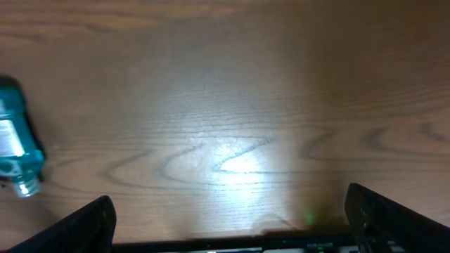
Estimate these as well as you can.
- lateral offset of the teal mouthwash bottle from the gripper fingers?
- 0.307m left, roughly.
- Suppose you drive the end effector forward by 0.3m. Would you still come up short of the teal mouthwash bottle?
- no
